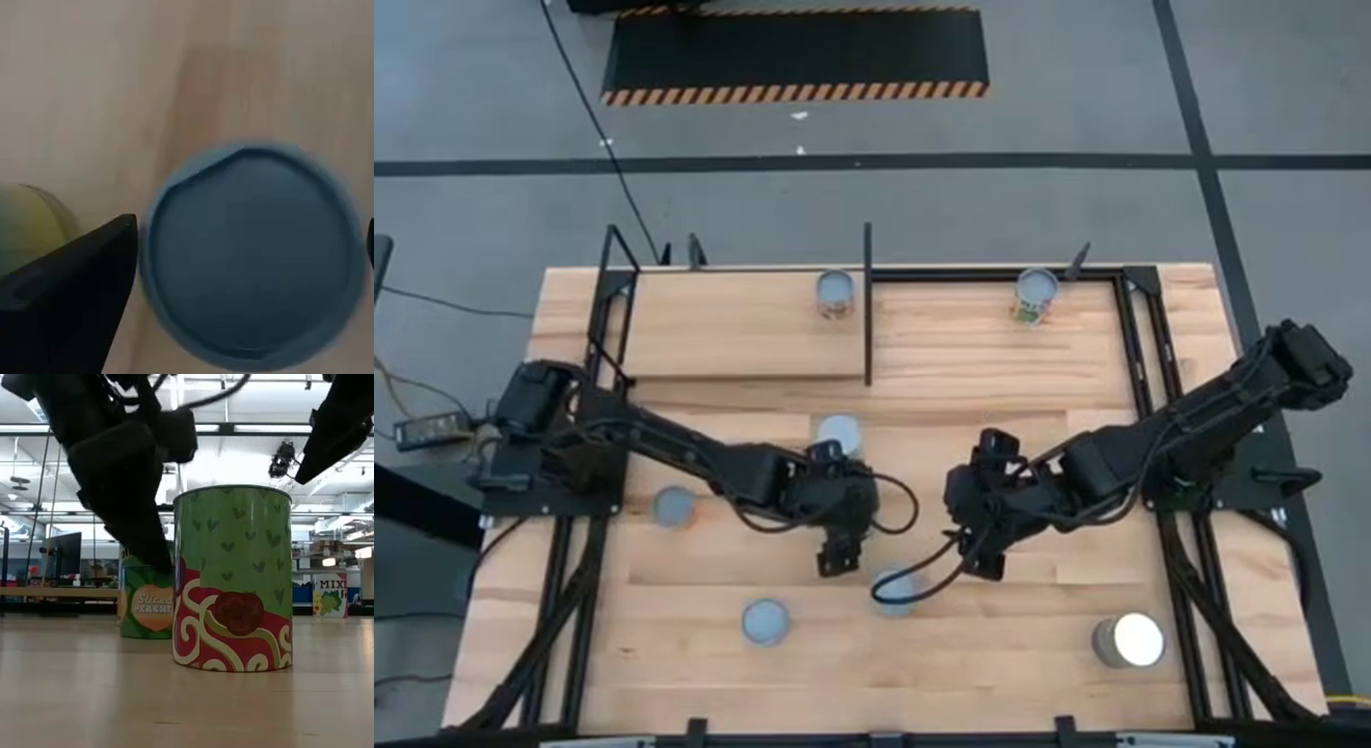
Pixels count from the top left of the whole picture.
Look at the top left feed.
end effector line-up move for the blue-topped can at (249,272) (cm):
0.4 left; 0.8 down
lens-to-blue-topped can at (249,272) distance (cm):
10.7
